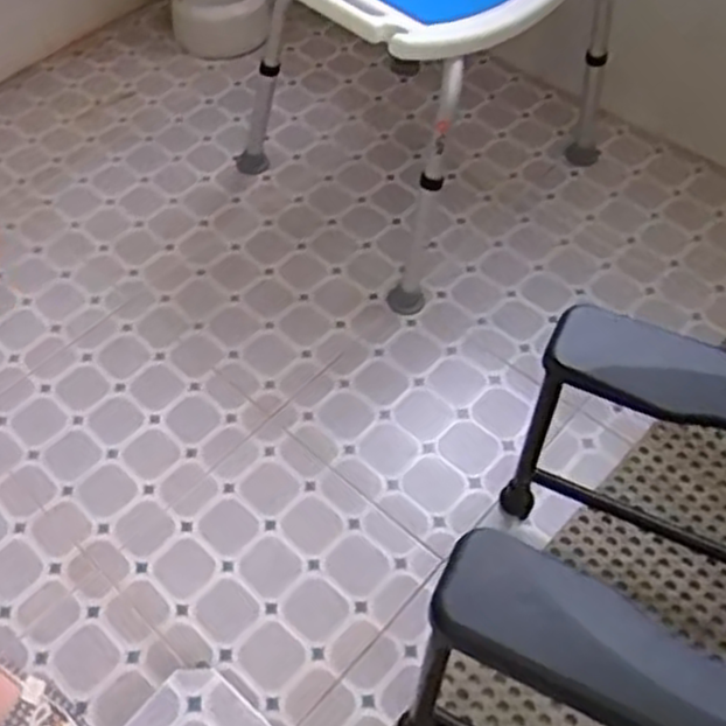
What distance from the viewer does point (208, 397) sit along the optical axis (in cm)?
128.2

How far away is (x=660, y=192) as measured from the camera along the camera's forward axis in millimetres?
1654

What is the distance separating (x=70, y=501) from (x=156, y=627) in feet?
0.677

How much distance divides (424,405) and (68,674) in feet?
1.889

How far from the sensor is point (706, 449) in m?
1.278

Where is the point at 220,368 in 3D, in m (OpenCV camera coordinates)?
(-0.209, 0.007, 1.316)

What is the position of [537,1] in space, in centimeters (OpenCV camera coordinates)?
(23.3, -48.3, 119.9)

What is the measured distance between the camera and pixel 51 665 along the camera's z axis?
3.480ft

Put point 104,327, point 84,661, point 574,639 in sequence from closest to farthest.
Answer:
1. point 574,639
2. point 84,661
3. point 104,327

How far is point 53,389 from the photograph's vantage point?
4.168 ft

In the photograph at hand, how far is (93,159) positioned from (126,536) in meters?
0.737

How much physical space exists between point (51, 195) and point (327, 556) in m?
0.787

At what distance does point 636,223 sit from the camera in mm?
1582

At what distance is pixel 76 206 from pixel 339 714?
91.1 cm

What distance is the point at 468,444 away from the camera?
50.44 inches

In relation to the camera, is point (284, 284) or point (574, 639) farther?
point (284, 284)

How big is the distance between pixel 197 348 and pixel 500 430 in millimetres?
447

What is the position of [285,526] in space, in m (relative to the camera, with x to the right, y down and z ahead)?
(-0.101, 0.208, 1.185)

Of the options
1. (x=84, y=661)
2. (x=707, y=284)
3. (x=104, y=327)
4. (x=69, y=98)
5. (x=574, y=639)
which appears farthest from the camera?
(x=69, y=98)

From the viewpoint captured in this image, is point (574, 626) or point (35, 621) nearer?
point (574, 626)

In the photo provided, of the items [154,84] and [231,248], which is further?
[154,84]

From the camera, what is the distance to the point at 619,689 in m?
0.704

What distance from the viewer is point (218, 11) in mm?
1725
